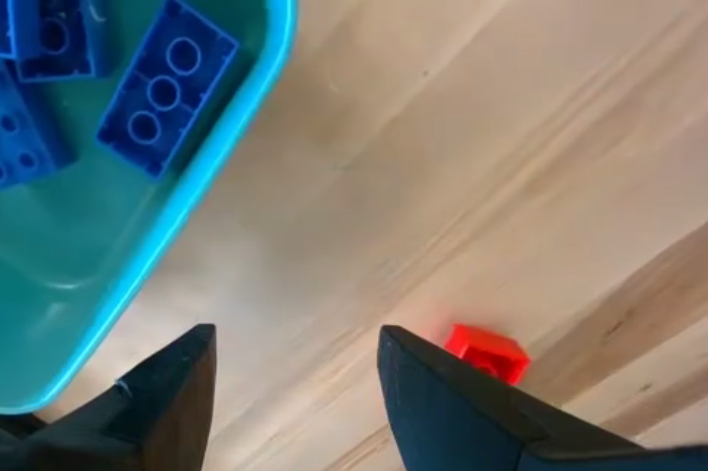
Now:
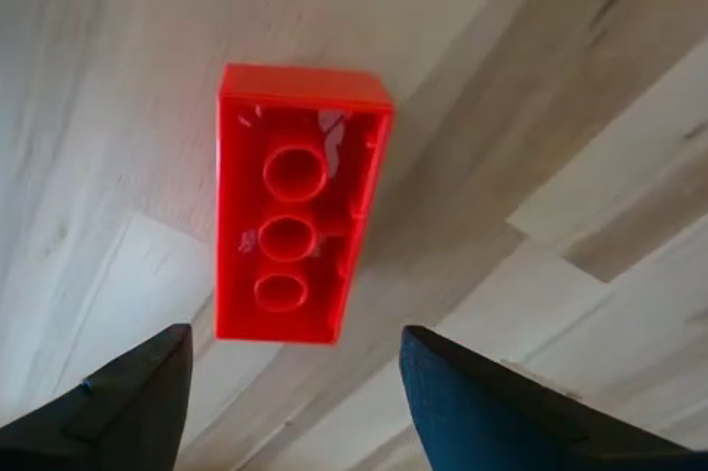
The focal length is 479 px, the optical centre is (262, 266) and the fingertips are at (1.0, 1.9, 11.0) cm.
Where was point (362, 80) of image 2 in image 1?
[517, 342]
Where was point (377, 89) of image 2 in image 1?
[520, 349]
